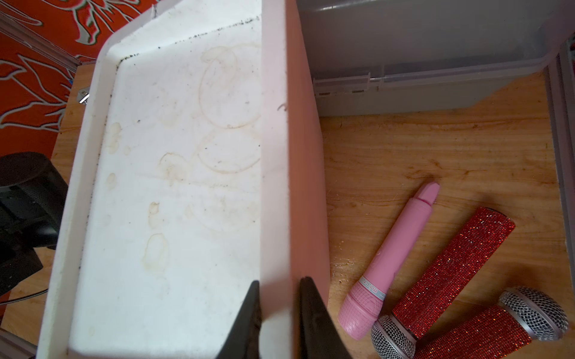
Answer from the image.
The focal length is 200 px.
[request] Give me the range from the camera to the surface at column 135, row 262. A rough figure will do.
[reply] 142 millimeters
[request] What is the distance between the camera and the surface at column 358, row 305? A rough figure will do.
[reply] 279 millimeters
[request] Please determine how far apart the surface at column 428, row 216 and the surface at column 403, row 129 are. A rough figure will do.
[reply] 137 millimeters
[request] camera to the surface at column 403, row 129 distance pls
A rough figure will do.
[reply] 338 millimeters
[request] The surface at column 343, row 228 is further than the surface at column 428, row 216 by how much? A rough figure will do.
[reply] 48 millimeters
[request] Between the surface at column 460, row 311 and the surface at column 479, row 202, how far is it? A rough figure will do.
[reply] 145 millimeters
[request] Guess how far the surface at column 479, row 202 is from the lens. A rough figure will do.
[reply] 293 millimeters
